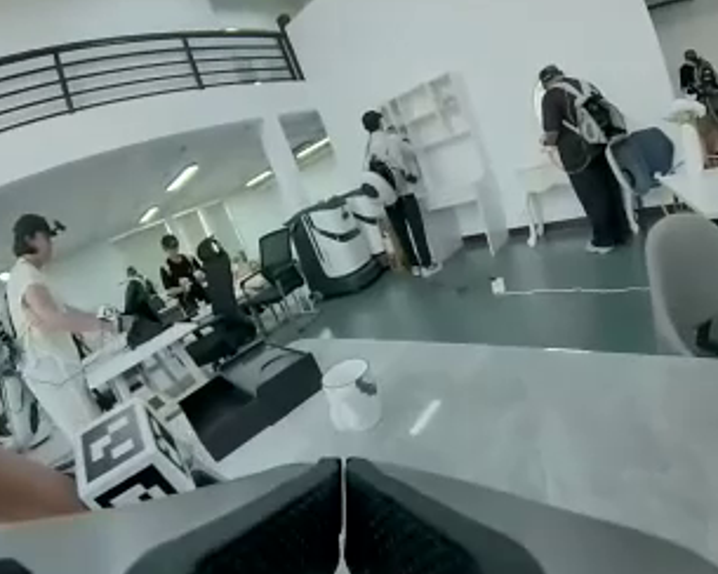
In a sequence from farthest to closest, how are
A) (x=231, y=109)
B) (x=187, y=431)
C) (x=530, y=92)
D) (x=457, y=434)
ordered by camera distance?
(x=231, y=109) > (x=530, y=92) > (x=187, y=431) > (x=457, y=434)

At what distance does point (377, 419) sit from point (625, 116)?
11.894ft

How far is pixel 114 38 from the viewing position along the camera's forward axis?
9.586 feet

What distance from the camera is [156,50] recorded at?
129.65 inches

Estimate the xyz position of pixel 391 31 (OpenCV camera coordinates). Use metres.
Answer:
(0.391, -2.886, 3.523)

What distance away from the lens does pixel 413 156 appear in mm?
3848

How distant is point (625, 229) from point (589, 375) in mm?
2902

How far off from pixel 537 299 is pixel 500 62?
241.8cm

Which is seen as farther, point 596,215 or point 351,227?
point 351,227

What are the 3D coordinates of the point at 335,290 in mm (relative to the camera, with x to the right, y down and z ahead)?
(-269, 41, 4077)

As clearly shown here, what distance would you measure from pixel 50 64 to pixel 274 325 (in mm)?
3707

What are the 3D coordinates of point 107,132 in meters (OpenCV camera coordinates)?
(-2.467, -1.533, 2.890)

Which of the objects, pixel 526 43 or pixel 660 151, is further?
pixel 526 43

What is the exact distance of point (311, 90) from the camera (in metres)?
4.553

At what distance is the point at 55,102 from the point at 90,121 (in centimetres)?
44.3

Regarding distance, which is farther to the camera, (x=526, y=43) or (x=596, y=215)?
(x=526, y=43)

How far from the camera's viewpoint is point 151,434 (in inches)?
8.86

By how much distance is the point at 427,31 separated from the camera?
3.306 meters

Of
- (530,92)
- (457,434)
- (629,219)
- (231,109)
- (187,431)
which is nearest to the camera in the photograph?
(457,434)

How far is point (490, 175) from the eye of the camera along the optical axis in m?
3.620

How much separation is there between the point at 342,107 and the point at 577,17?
2891mm

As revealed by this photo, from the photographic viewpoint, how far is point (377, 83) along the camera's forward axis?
12.857 ft

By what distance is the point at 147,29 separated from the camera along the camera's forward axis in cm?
325.7
